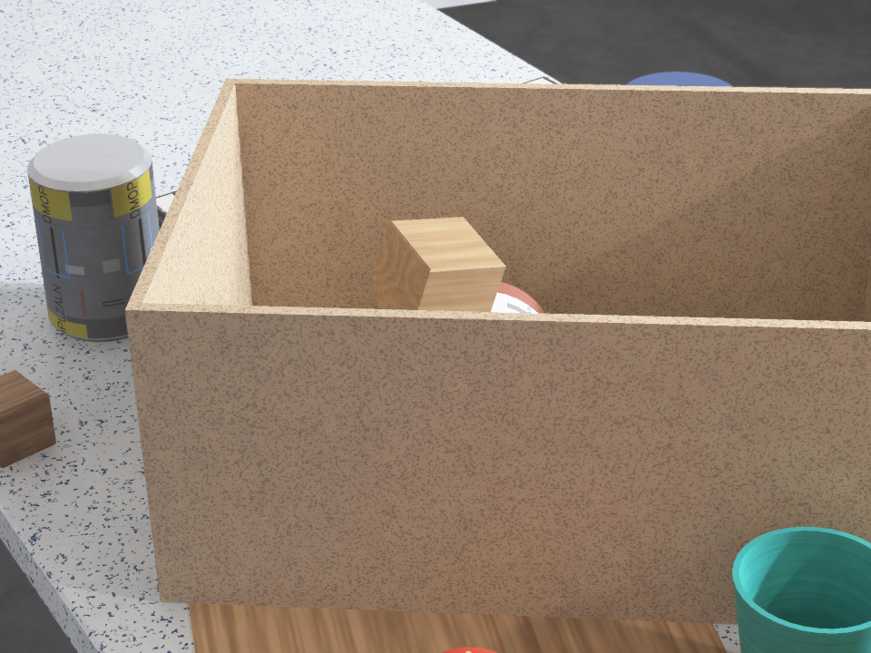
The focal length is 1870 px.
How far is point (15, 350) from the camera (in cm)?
114.3
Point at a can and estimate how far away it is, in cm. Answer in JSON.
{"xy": [92, 229], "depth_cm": 110.4}
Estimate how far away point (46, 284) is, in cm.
114.3
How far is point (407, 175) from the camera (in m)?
1.08
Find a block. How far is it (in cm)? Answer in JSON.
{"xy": [435, 268], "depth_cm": 93.8}
